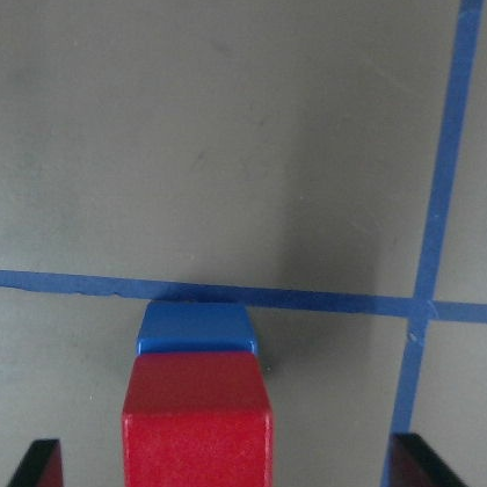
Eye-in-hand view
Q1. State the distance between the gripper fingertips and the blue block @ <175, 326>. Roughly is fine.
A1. 8 centimeters

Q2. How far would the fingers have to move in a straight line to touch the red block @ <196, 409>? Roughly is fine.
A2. 2 centimeters

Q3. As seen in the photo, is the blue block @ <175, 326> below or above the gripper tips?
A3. above

